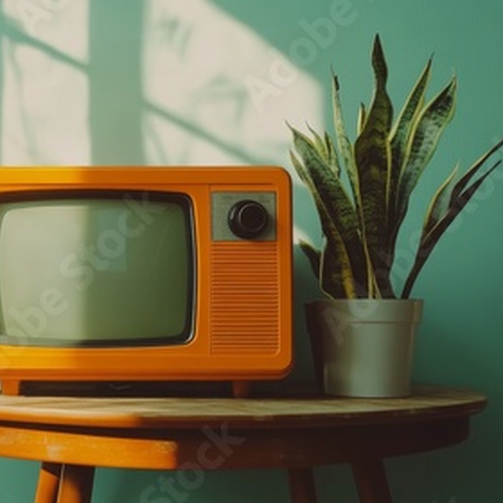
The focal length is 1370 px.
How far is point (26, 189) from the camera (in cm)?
188.3
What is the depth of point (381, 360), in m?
1.862
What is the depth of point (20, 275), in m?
1.902
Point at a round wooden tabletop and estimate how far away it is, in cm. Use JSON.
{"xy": [171, 408], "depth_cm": 168.7}
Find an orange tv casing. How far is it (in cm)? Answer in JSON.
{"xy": [218, 281], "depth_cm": 185.1}
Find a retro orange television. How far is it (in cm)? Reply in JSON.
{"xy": [121, 275], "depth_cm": 190.7}
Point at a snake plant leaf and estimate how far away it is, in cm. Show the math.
Location: (376, 175)
Opposite edges: (376, 36), (381, 295)
Apparent span = sqrt((381 - 376)^2 + (295 - 36)^2) = 259 px
Real span: about 36.2 cm
Distance from the camera = focal length * real span / apparent span = 1370 * 36.2 / 259 = 191.5 cm
